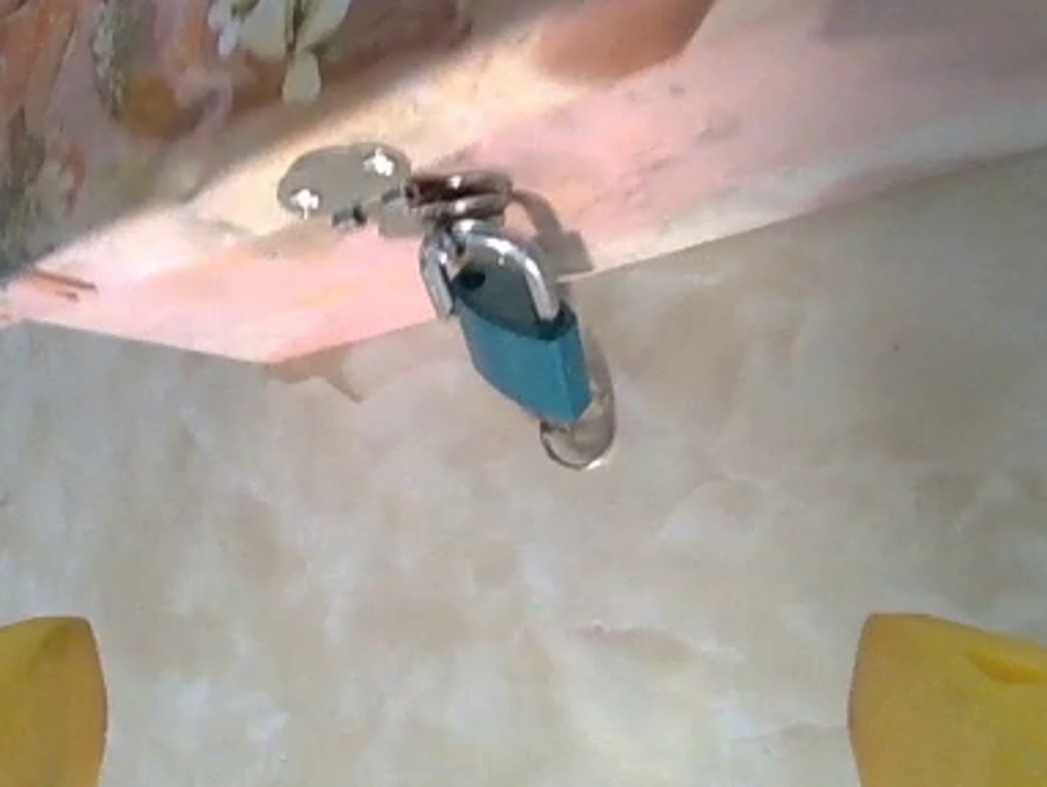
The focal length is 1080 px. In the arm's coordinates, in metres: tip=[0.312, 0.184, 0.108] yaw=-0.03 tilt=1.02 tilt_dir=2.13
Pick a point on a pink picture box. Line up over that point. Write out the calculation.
Pink picture box: pixel (911, 6)
Spot straight below the gripper: (901, 656)
Error right in the picture: about 0.034 m
Error up in the picture: about 0.070 m
Picture right, in the arm's axes = (cos(yaw), sin(yaw)) = (cos(-0.03), sin(-0.03)) = (1.000, -0.030)
Picture up, in the arm's axes = (-sin(yaw), cos(yaw)) = (0.030, 1.000)
Move = error right * picture right + error up * picture up = 0.034 * (1.000, -0.030) + 0.070 * (0.030, 1.000) = (0.036, 0.069) m
Goal = tip + move = (0.312, 0.184) + (0.036, 0.069) = (0.348, 0.253) m
Length of the move = sqrt(0.036^2 + 0.069^2) = 0.078 m
Lined up before moving (within 0.02 m)? 0.078 >= 0.02, so no
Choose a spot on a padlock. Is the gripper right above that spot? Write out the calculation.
Padlock: pixel (522, 341)
Spot straight below the gripper: (901, 656)
Error right in the picture: about -0.044 m
Error up in the picture: about 0.051 m
Picture right, in the arm's axes = (cos(yaw), sin(yaw)) = (cos(-0.03), sin(-0.03)) = (1.000, -0.030)
Picture up, in the arm's axes = (-sin(yaw), cos(yaw)) = (0.030, 1.000)
Move = error right * picture right + error up * picture up = -0.044 * (1.000, -0.030) + 0.051 * (0.030, 1.000) = (-0.042, 0.052) m
Goal = tip + move = (0.312, 0.184) + (-0.042, 0.052) = (0.270, 0.236) m
Length of the move = sqrt((-0.042)^2 + 0.052^2) = 0.067 m
Lined up (within 0.02 m)? 0.067 >= 0.02, so no
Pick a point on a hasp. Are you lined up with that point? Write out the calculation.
Hasp: pixel (376, 182)
Spot straight below the gripper: (901, 656)
Error right in the picture: about -0.037 m
Error up in the picture: about 0.064 m
Picture right, in the arm's axes = (cos(yaw), sin(yaw)) = (cos(-0.03), sin(-0.03)) = (1.000, -0.030)
Picture up, in the arm's axes = (-sin(yaw), cos(yaw)) = (0.030, 1.000)
Move = error right * picture right + error up * picture up = -0.037 * (1.000, -0.030) + 0.064 * (0.030, 1.000) = (-0.035, 0.065) m
Goal = tip + move = (0.312, 0.184) + (-0.035, 0.065) = (0.277, 0.249) m
Length of the move = sqrt((-0.035)^2 + 0.065^2) = 0.074 m
Lined up (within 0.02 m)? 0.074 >= 0.02, so no
